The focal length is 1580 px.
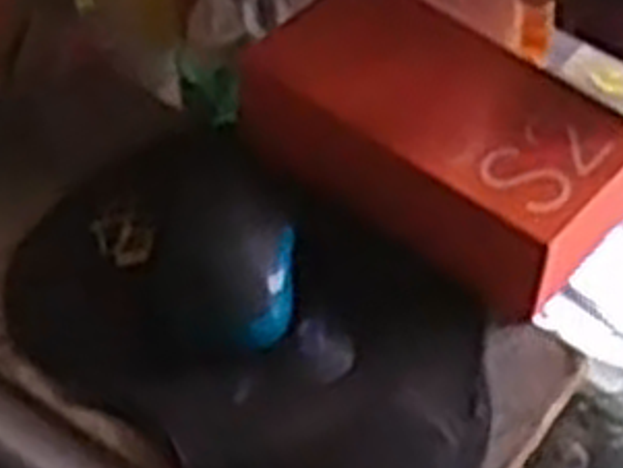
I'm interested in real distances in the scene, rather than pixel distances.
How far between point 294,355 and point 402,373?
48 millimetres

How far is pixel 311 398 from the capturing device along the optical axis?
26.77 inches

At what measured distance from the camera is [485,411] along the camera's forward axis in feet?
2.183

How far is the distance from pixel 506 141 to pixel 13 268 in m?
0.228

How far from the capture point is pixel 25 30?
2.517 ft

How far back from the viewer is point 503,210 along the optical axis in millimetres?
663

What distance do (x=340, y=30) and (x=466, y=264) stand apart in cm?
13.4

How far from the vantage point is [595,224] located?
686 mm

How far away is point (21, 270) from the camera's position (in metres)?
0.722

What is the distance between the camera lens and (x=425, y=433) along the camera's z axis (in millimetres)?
657

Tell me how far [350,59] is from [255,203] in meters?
0.082

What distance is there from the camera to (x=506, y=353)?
68.1cm

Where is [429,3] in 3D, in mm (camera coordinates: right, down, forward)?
(56, -110, 748)

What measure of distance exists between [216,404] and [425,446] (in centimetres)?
9.1

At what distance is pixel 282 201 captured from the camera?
2.351 ft

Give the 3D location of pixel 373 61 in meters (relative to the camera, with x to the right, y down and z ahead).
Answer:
(0.029, -0.080, 0.731)

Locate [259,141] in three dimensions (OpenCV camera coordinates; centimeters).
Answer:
(-2.4, -4.3, 73.6)

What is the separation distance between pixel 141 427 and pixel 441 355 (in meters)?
0.133
